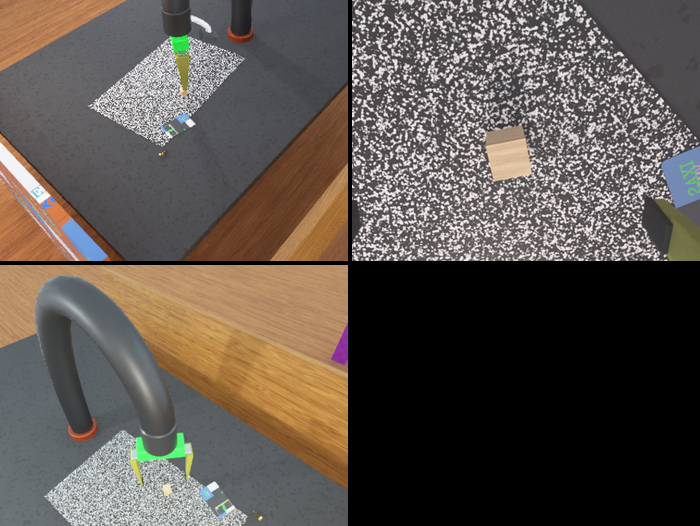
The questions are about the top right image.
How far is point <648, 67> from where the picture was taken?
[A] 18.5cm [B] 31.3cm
A
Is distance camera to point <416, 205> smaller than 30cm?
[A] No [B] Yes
B
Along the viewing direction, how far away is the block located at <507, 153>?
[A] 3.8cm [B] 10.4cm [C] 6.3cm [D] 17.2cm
D
